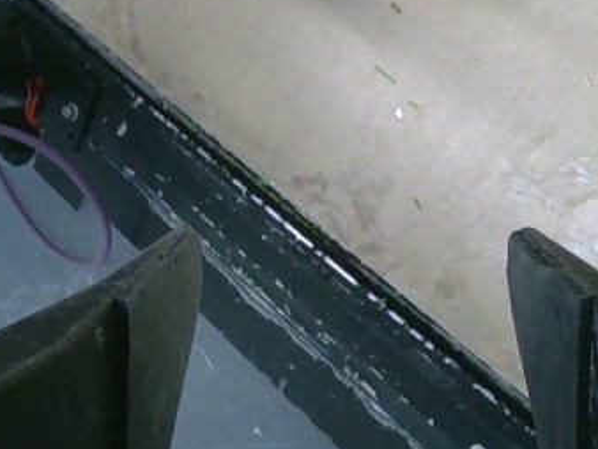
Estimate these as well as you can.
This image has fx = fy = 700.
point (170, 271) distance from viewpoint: 0.128 m
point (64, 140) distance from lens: 0.588 m
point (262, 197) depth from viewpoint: 0.484 m
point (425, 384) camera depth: 0.436 m
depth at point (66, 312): 0.103 m
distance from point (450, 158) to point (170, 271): 0.290 m
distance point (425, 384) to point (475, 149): 0.152 m
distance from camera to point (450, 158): 0.393 m
